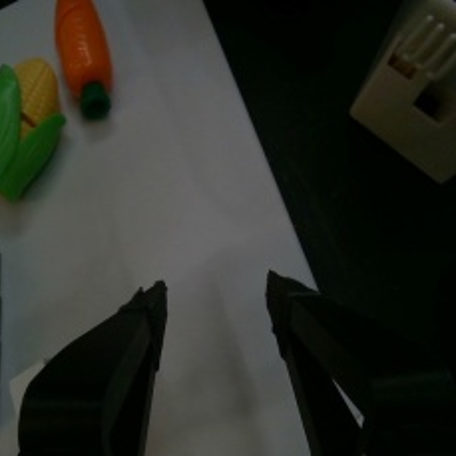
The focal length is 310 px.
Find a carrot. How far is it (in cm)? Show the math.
Pixel: (82, 44)
Endpoints: (63, 64), (109, 52)
Size in pixels = sqrt((109 - 63)^2 + (64 - 52)^2) = 48 px
True size ≈ 3.2 cm
Depth = focal length * true size / size in pixels = 310 * 3.2 / 48 = 20.7 cm
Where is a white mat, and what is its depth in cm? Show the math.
Pixel: (148, 200)
Endpoints: (0, 254), (301, 254)
Size in pixels = 301 - 0 = 301 px
True size ≈ 21.0 cm
Depth = focal length * true size / size in pixels = 310 * 21.0 / 301 = 21.6 cm
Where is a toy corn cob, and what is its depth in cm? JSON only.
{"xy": [6, 130], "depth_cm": 19.4}
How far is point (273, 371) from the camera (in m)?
0.198
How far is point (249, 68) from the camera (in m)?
0.243
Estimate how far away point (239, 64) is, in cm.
24.4
